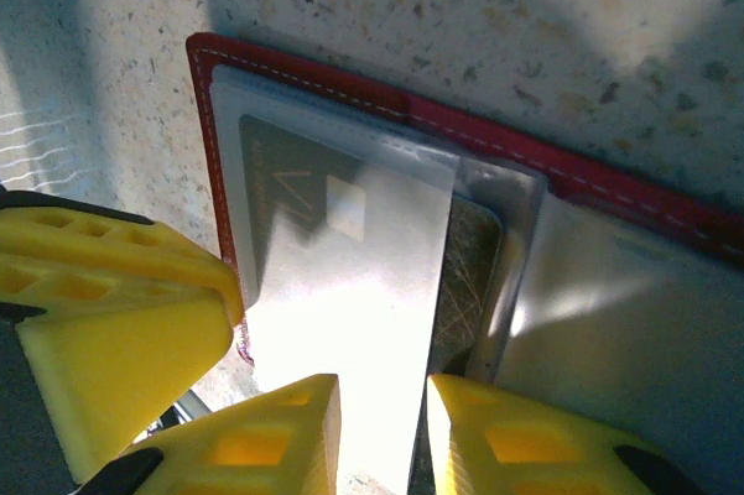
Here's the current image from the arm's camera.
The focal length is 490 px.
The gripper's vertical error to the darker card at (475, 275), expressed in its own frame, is 0.032 m up.
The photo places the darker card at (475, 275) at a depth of 0.074 m.
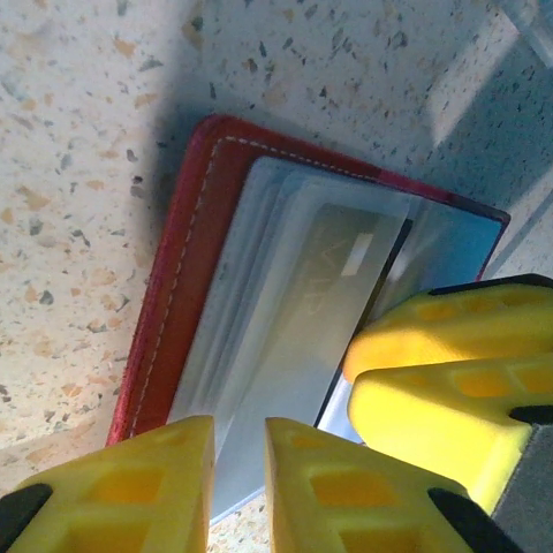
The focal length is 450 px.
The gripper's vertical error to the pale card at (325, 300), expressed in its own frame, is 0.015 m up.
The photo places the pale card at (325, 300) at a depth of 0.115 m.
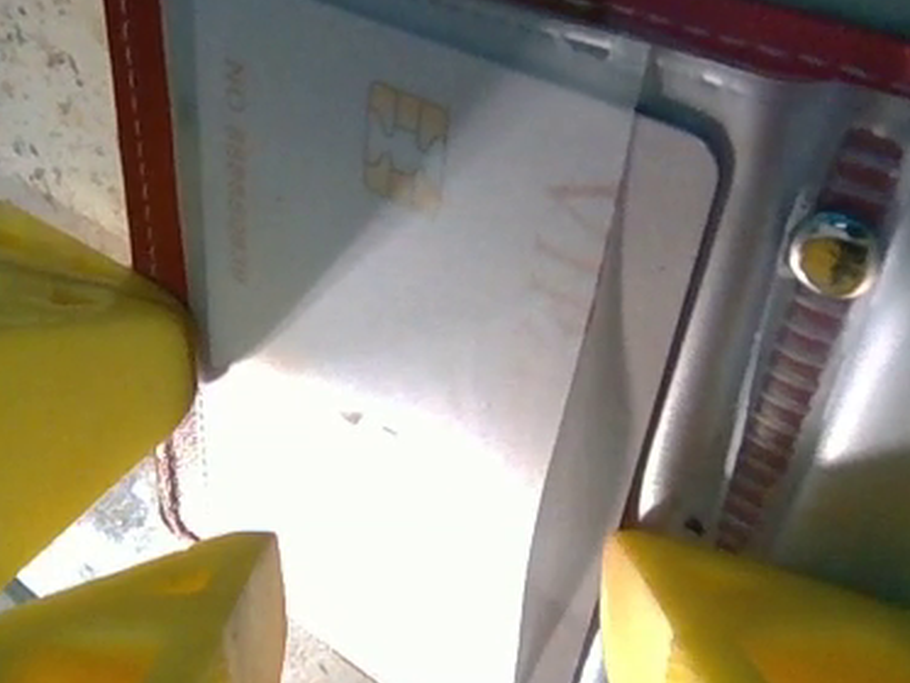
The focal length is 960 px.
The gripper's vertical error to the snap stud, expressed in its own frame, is 0.040 m up.
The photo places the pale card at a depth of 0.096 m.
